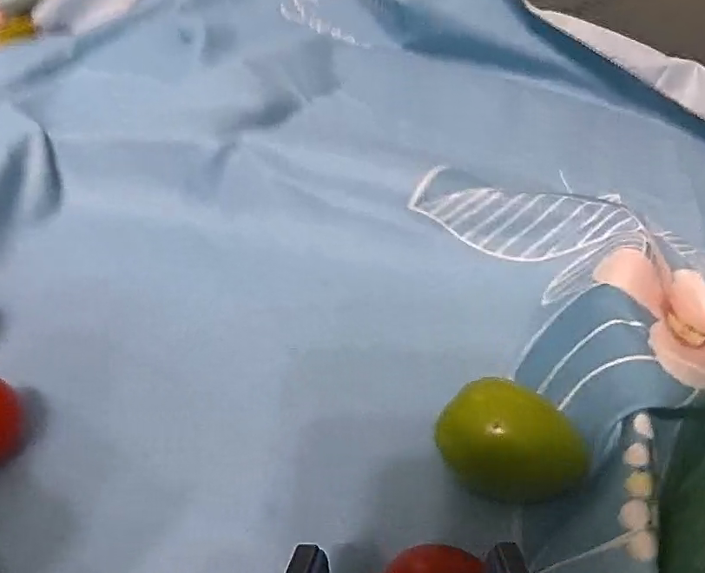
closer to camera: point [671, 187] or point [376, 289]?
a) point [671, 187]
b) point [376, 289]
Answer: b
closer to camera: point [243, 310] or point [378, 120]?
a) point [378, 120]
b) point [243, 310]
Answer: b
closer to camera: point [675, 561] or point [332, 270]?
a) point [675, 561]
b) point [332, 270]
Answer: a
